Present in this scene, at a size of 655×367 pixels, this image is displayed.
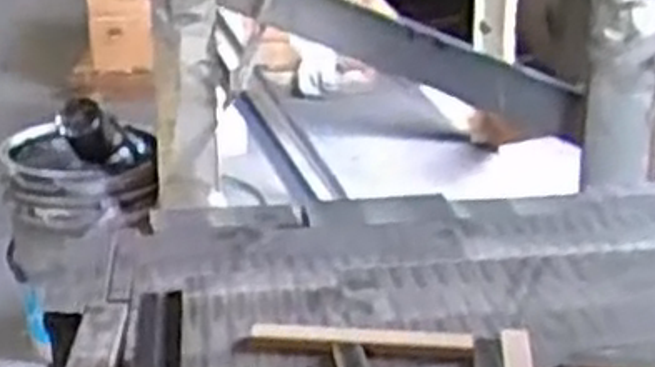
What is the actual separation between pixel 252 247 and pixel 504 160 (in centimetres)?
163.9

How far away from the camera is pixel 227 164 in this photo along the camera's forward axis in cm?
272.0

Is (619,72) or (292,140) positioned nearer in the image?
(619,72)

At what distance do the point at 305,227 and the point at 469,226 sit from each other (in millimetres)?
186

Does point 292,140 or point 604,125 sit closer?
point 604,125

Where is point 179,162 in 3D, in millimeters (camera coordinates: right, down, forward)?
(-237, -33, 1717)

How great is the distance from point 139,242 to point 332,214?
23.1 cm

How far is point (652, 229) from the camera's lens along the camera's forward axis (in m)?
1.231

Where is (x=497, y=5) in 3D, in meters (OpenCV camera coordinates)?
(0.391, -0.410, 2.556)

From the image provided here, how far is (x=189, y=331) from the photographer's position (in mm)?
881

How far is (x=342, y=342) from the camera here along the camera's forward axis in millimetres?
845

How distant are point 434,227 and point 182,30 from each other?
57.7 cm

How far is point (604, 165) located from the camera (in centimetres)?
168.4

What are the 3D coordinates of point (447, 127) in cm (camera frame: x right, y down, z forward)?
(31.1, -14.5, 285.5)

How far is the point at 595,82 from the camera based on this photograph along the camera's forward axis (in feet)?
5.298

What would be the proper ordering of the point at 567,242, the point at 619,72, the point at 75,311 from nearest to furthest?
the point at 75,311 < the point at 567,242 < the point at 619,72

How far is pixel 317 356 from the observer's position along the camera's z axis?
0.830 m

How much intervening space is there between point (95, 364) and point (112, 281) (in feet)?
0.545

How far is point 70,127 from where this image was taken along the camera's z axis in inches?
67.81

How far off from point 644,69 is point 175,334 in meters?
0.968

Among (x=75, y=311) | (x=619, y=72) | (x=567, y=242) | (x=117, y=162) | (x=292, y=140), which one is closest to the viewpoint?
(x=75, y=311)

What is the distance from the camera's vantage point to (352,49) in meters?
1.637

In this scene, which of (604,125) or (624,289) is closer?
(624,289)
